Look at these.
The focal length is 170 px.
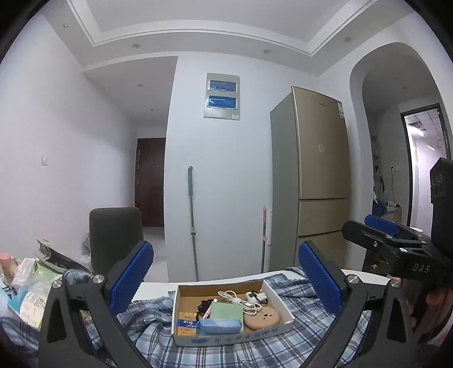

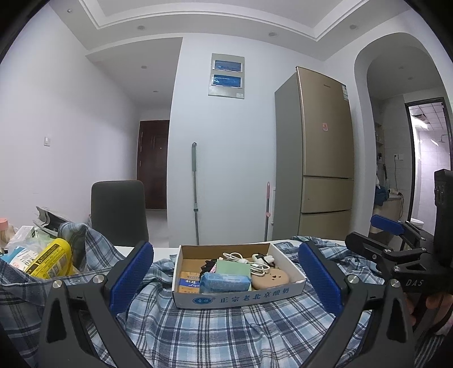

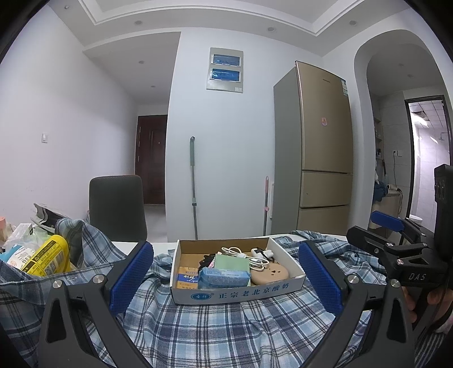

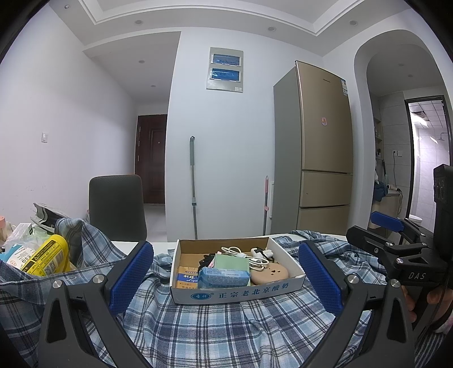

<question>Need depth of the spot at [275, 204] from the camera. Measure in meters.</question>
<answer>1.50 meters.</answer>
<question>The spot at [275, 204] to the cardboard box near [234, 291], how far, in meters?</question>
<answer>1.33 meters.</answer>
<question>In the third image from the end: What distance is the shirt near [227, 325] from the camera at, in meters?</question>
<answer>0.21 meters.</answer>
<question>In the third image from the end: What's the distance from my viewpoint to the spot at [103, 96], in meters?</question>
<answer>1.85 meters.</answer>
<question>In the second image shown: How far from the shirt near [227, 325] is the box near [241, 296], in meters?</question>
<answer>0.06 meters.</answer>
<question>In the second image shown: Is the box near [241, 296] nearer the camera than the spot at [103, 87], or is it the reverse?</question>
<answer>The box near [241, 296].</answer>
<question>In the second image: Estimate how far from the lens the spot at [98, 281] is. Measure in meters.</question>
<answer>0.06 meters.</answer>
